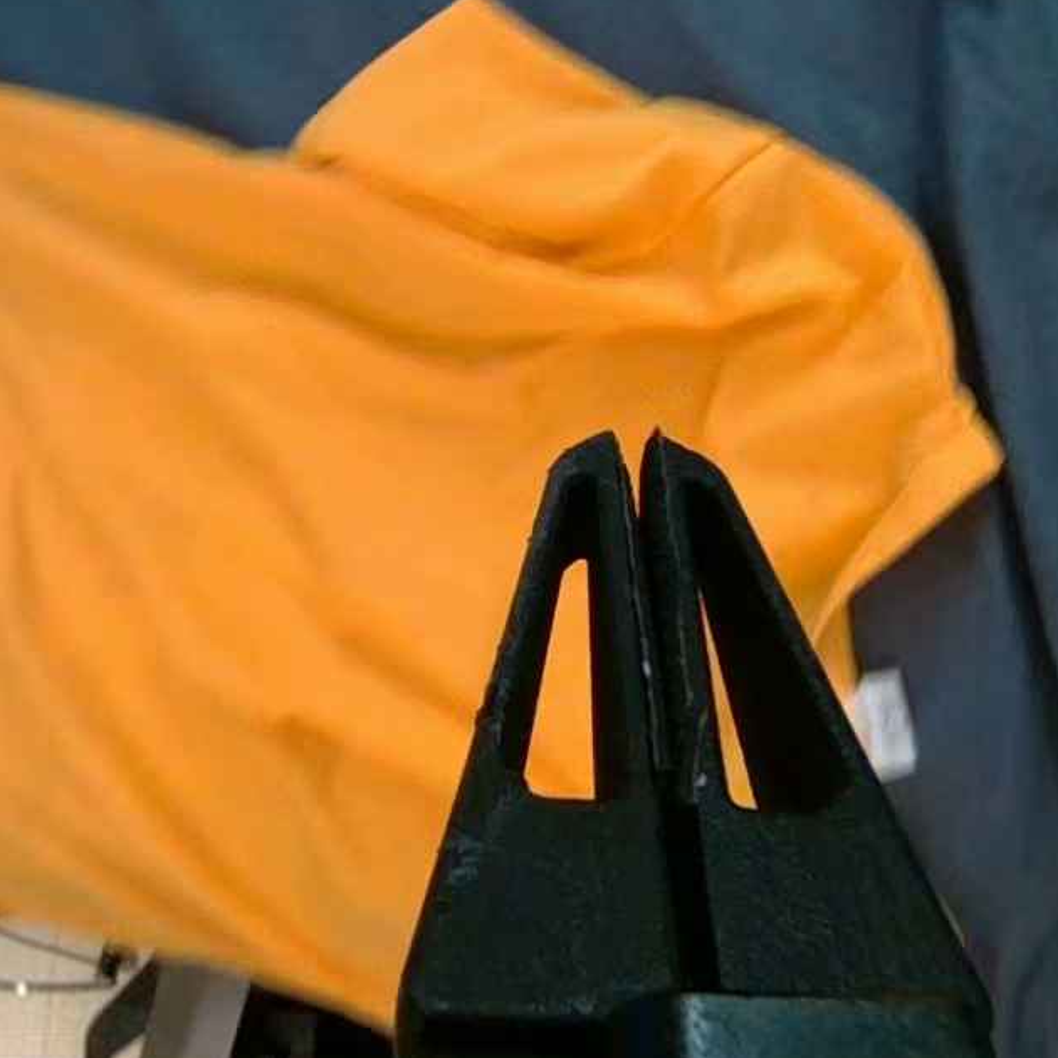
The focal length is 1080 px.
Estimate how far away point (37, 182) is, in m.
0.399
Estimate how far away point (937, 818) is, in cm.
29.3
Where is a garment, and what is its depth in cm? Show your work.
Position in the image: (131, 452)
Opposite edges: (251, 151), (322, 996)
Apparent size = sqrt((322 - 251)^2 + (996 - 151)^2) = 848 px
Real size ≈ 28.9 cm
Distance from the camera = focal length * real size / apparent size = 1080 * 28.9 / 848 = 36.8 cm
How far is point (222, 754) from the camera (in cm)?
36.7
